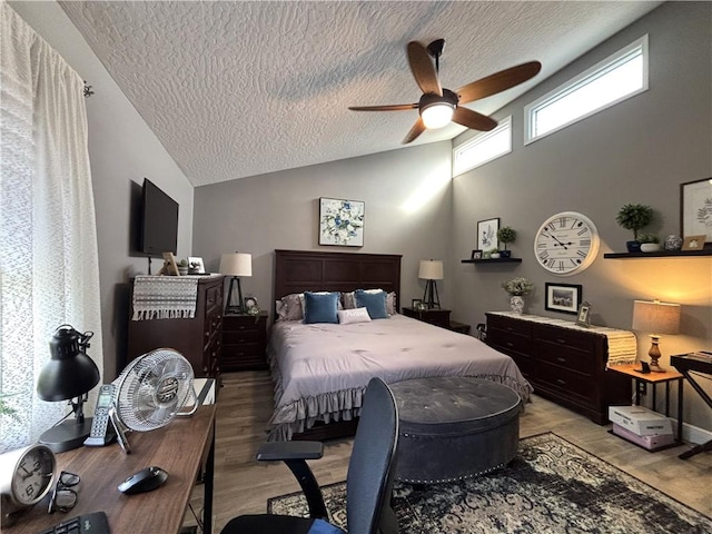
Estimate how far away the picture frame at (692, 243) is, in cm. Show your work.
Edge pixels: (682, 243), (705, 242)
Real span ≈ 17.8 cm
Apparent span = sqrt((705 - 682)^2 + (243 - 242)^2) = 23 px
Focal length ≈ 310 px
Distance = focal length * real span / apparent span = 310 * 17.8 / 23 = 239.9 cm
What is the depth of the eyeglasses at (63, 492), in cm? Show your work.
Edge pixels: (67, 471), (61, 512)
Real span ≈ 10.5 cm
Apparent span = sqrt((67 - 61)^2 + (512 - 471)^2) = 41 px
Distance = focal length * real span / apparent span = 310 * 10.5 / 41 = 79.4 cm
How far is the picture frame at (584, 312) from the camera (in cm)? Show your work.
Edge pixels: (584, 301), (583, 326)
Real span ≈ 25.5 cm
Apparent span = sqrt((584 - 583)^2 + (326 - 301)^2) = 25 px
Distance = focal length * real span / apparent span = 310 * 25.5 / 25 = 316.2 cm
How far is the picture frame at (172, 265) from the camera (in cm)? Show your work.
Edge pixels: (166, 252), (173, 275)
Real span ≈ 19.1 cm
Apparent span = sqrt((173 - 166)^2 + (275 - 252)^2) = 24 px
Distance = focal length * real span / apparent span = 310 * 19.1 / 24 = 246.7 cm
